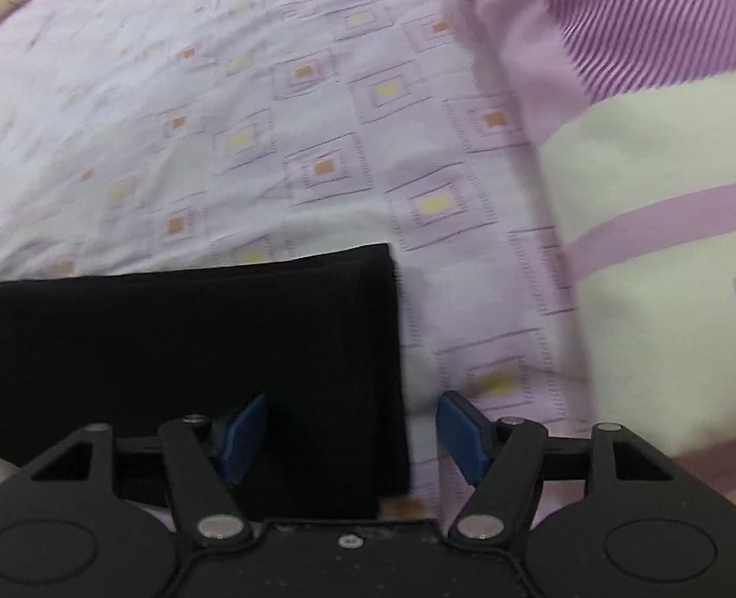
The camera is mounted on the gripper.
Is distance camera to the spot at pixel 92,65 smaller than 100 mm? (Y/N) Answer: N.
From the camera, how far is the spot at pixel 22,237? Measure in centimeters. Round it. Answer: 27 cm.
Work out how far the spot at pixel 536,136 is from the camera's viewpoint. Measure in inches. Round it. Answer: 7 in.
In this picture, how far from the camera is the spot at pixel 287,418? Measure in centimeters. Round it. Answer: 15 cm.
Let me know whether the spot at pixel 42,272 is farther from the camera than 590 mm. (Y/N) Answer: N.
